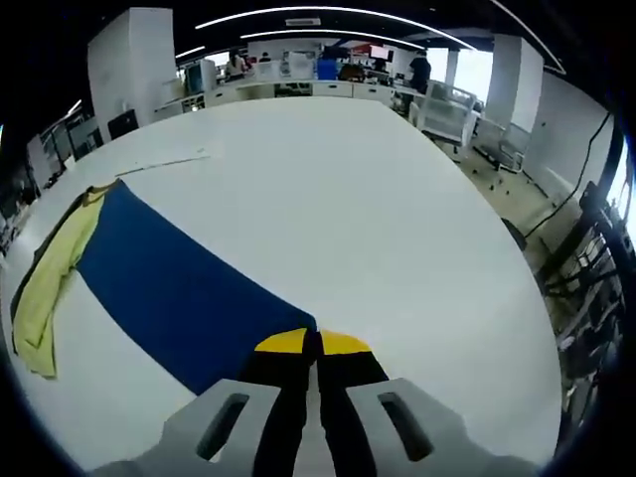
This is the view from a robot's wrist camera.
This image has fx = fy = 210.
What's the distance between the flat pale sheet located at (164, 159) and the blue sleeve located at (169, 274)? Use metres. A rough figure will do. 0.34m
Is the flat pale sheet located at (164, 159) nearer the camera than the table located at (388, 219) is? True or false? false
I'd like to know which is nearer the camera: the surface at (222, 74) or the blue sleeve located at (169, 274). the blue sleeve located at (169, 274)
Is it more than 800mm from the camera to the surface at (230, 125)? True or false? false
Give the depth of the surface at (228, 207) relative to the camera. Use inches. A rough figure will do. 8in
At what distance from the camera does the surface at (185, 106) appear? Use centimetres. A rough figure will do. 232cm
